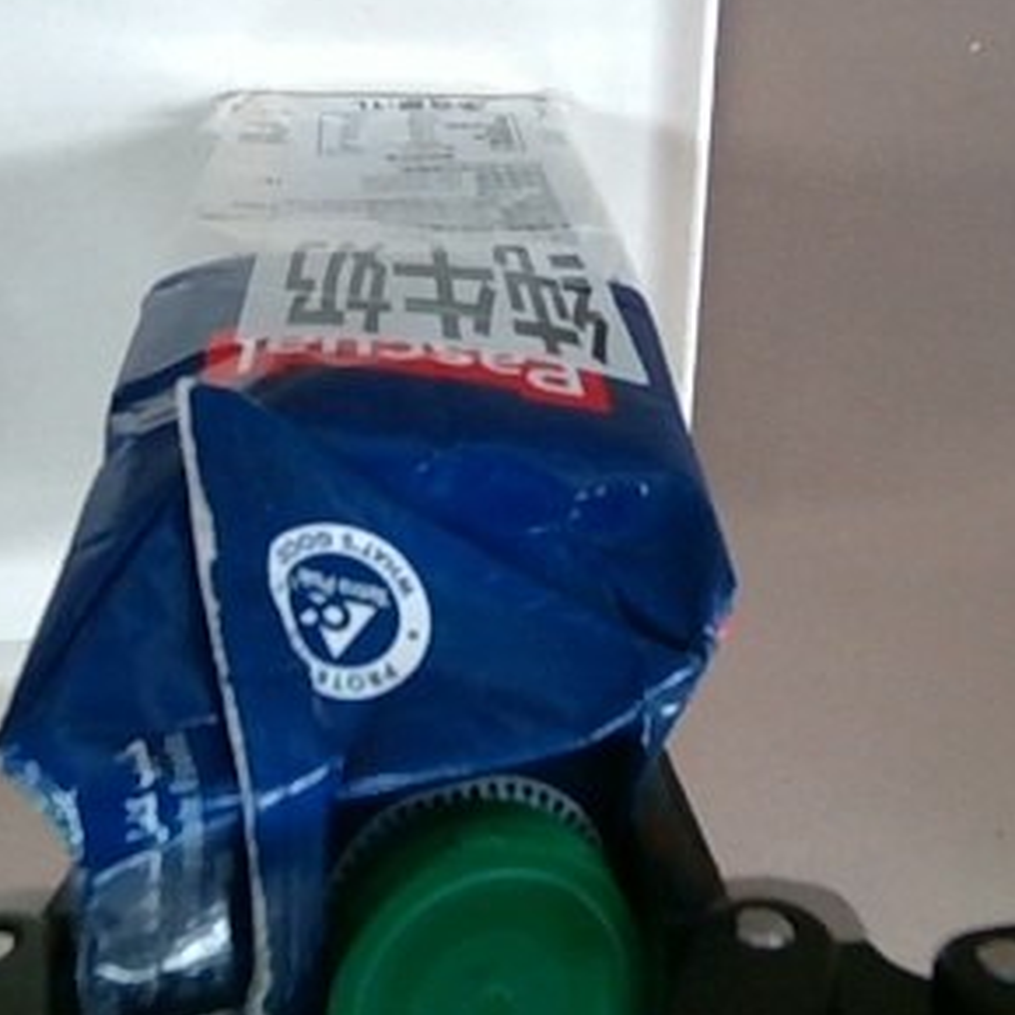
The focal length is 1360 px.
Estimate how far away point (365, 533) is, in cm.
13.2
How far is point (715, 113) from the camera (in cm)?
31.0
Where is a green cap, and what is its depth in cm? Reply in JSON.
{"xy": [484, 1006], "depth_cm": 11.8}
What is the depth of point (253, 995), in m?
0.118
